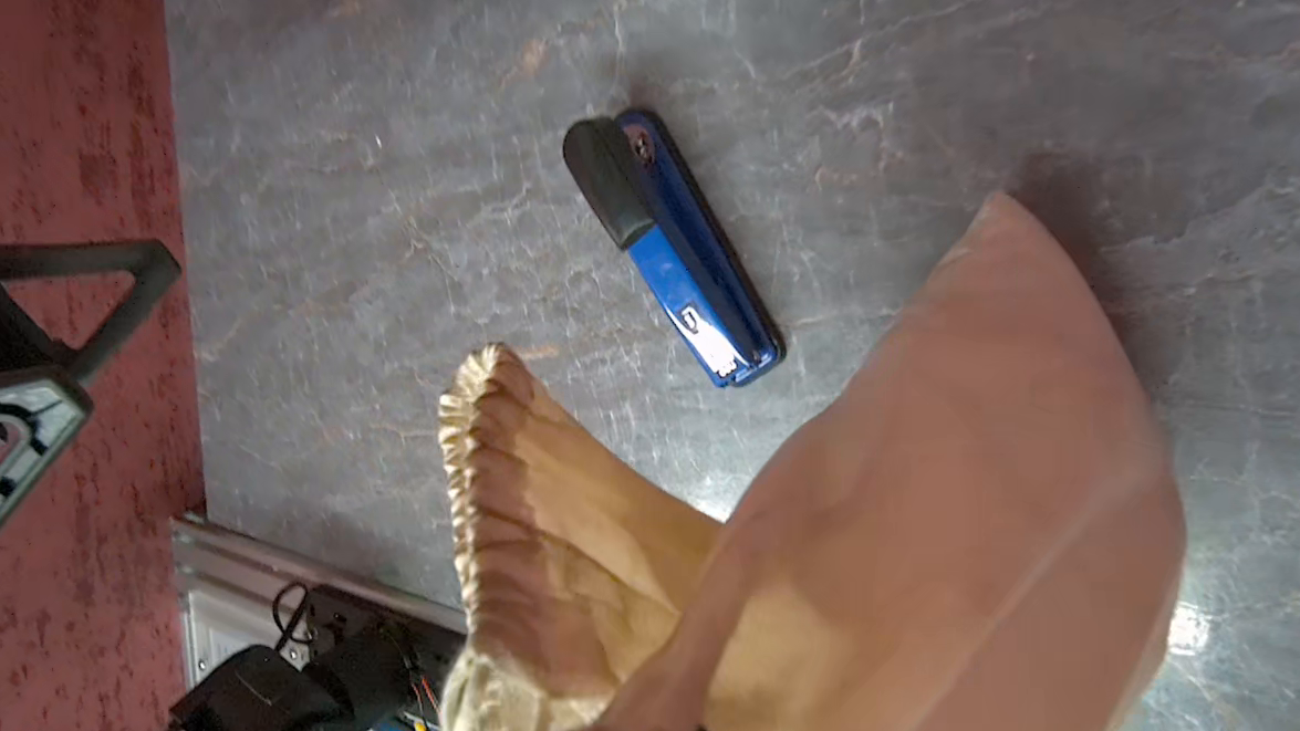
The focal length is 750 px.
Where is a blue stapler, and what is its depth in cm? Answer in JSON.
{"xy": [631, 174], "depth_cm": 37.1}
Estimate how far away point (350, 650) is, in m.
0.544
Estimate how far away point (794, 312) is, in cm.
39.1
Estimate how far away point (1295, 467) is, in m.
0.298
